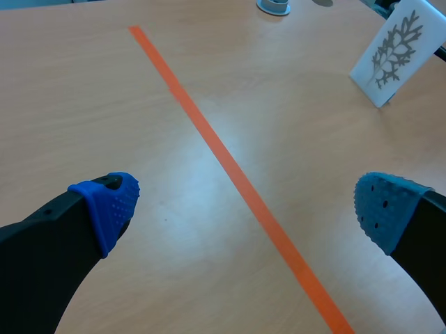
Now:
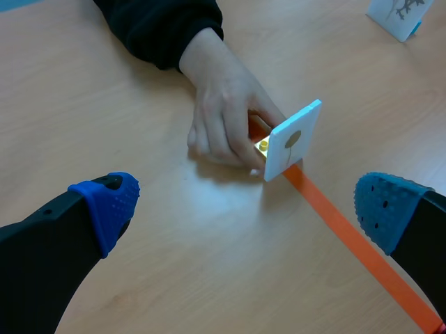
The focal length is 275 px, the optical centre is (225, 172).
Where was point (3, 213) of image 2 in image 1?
out of view
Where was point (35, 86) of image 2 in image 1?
[21, 97]
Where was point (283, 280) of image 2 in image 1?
[249, 330]
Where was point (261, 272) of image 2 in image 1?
[230, 320]
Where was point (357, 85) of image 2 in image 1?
[336, 144]
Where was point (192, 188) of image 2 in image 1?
[172, 227]
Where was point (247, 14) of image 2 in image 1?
[243, 58]
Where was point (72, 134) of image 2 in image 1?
[54, 154]
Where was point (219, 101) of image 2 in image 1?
moved
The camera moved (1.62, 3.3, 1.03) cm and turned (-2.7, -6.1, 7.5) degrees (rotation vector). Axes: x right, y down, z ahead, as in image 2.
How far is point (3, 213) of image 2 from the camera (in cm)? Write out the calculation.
Same point in image 1: out of view, so can't triangulate
Estimated depth ≈ 27.4 cm
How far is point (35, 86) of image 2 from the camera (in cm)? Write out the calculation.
Same point in image 1: (21, 97)
Lens distortion: small
With the camera's turn undone = (21, 97) rotated by (2.7, 6.1, -7.5) degrees = (53, 113)
Shift in y = 113 − 86 = 27 px
Pixels from centre = 113 − 172 = -59 px
Depth = (focal length × move down − pixels from centre × move ahead) / shift = (275 × 3.3 − (-59) × 1.03) / 27 = (907.5 − (-60.77)) / 27 = 968.27 / 27 = 35.9 cm
